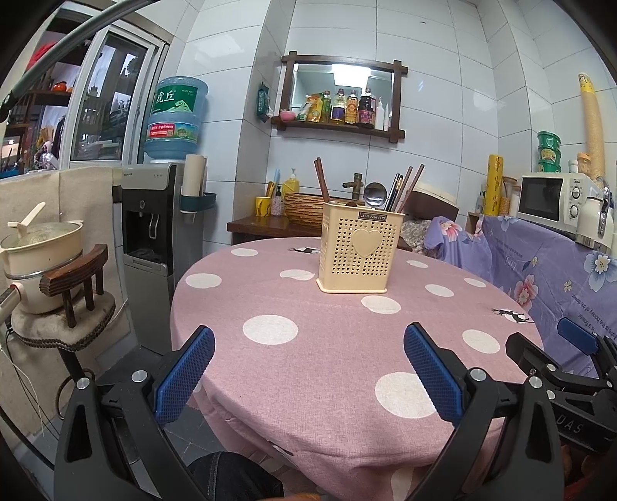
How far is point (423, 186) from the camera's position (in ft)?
3.485

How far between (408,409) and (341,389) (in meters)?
0.070

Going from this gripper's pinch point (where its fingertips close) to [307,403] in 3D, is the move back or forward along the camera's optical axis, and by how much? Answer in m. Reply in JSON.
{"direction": "forward", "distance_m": 0.053}

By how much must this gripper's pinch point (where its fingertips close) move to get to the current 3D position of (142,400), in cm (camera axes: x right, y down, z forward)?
(-5.2, 1.0, -8.1)

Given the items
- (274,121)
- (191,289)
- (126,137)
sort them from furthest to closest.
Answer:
1. (274,121)
2. (126,137)
3. (191,289)

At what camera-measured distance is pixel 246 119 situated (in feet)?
3.106

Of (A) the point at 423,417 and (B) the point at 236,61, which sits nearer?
(A) the point at 423,417

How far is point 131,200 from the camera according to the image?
787 mm

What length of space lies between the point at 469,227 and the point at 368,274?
1.210 metres

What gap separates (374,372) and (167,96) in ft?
3.706

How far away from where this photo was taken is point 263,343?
262 mm

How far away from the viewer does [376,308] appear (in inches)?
14.61

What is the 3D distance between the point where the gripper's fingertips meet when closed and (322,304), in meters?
0.245

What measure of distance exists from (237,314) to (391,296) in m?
0.278

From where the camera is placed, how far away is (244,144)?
0.993 m

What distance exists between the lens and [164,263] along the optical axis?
0.849 meters

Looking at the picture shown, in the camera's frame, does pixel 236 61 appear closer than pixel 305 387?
No

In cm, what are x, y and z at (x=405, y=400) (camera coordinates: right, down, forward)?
(9.4, 13.8, 18.6)

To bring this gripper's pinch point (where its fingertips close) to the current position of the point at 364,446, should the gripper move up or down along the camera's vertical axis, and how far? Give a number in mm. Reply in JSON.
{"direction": "down", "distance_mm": 113}

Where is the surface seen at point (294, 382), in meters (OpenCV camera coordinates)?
(-0.014, 0.120, 0.207)

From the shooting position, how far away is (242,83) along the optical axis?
2.800 feet

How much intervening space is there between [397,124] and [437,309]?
1.170m

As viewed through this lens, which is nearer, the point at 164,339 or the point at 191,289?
the point at 191,289

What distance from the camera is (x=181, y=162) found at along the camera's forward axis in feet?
2.599

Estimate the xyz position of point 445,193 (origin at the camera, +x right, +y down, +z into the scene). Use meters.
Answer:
(0.718, -0.342, 1.062)

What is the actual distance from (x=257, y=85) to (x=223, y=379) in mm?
1239

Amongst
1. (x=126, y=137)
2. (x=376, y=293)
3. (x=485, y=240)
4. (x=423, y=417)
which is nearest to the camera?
(x=423, y=417)
